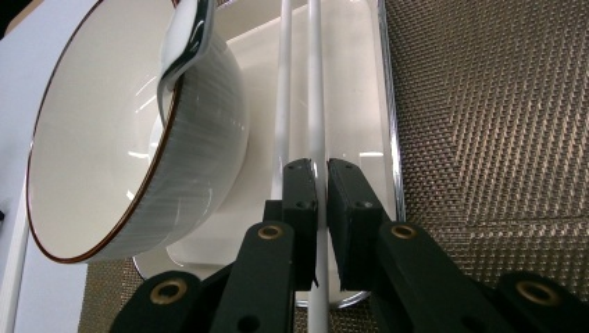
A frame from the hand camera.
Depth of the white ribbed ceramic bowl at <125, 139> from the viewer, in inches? 6.8 in
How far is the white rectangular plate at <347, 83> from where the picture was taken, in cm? 13.6 cm
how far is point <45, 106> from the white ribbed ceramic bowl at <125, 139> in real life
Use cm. 3.9 cm
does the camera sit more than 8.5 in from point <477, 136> no
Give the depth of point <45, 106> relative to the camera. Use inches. 5.9 in
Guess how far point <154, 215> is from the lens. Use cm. 9.7 cm
